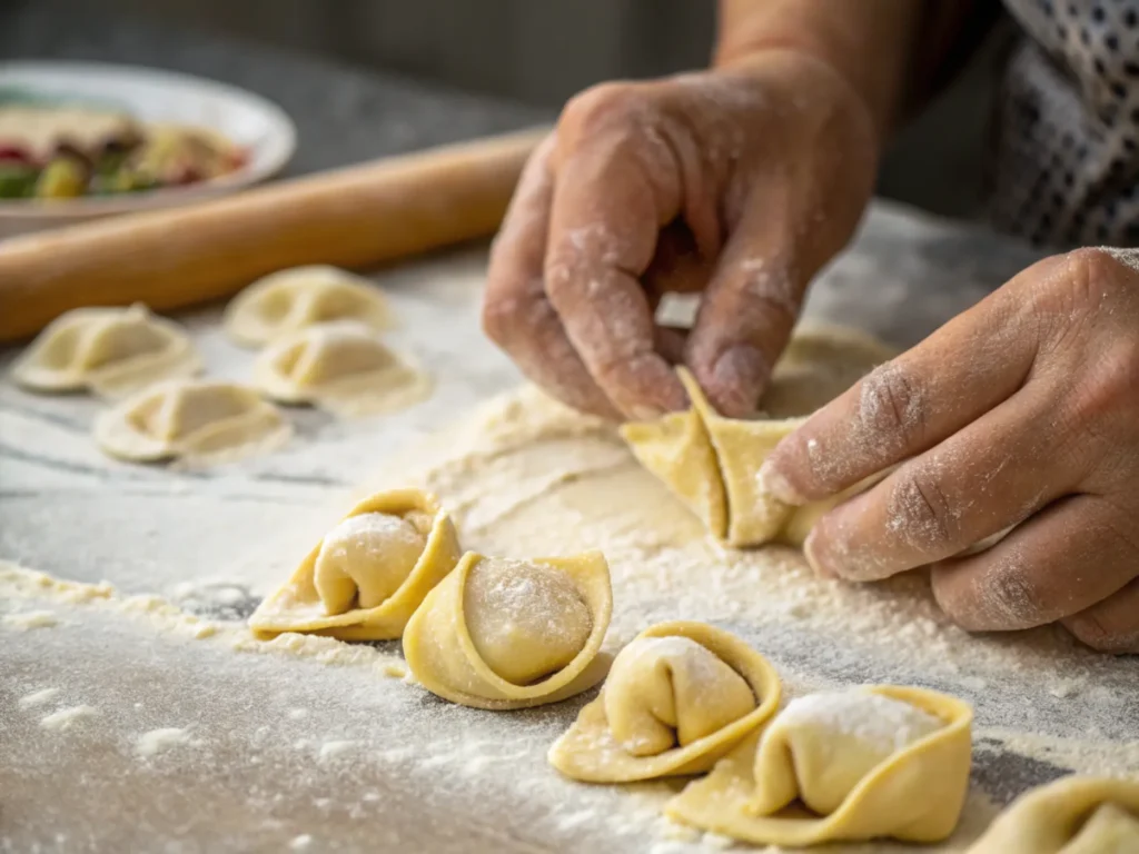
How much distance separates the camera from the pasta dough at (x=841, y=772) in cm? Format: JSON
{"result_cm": 33}
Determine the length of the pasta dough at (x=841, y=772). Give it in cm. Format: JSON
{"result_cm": 5}
